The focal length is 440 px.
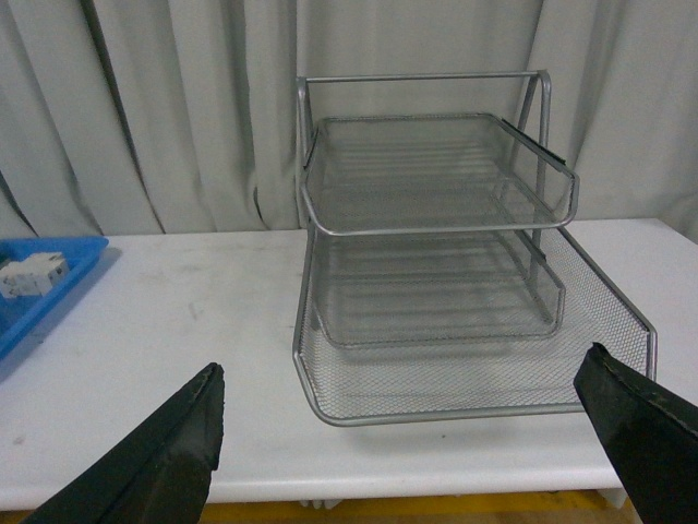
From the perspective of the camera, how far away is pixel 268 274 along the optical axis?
661 millimetres

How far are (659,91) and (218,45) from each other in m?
0.63

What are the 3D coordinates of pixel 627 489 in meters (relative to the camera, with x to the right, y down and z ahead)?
(0.055, 0.044, 0.085)

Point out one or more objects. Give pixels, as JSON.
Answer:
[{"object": "rack", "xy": [437, 219]}]

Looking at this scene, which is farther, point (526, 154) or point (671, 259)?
point (671, 259)

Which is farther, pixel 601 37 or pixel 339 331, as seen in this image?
pixel 601 37

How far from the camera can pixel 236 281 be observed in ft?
2.11

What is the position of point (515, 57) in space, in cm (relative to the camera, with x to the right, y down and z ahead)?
(23.2, -29.4, 60.4)

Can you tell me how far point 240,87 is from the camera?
615 millimetres

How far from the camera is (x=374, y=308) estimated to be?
1.799 ft

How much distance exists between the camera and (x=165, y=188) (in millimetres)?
680

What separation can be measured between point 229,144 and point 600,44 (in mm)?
550

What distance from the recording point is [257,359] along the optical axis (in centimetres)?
49.4

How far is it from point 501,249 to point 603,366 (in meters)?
0.60

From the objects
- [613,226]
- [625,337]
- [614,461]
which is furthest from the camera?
[613,226]

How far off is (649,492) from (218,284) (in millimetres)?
611

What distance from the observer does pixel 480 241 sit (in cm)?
68.4

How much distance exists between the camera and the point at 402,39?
0.59m
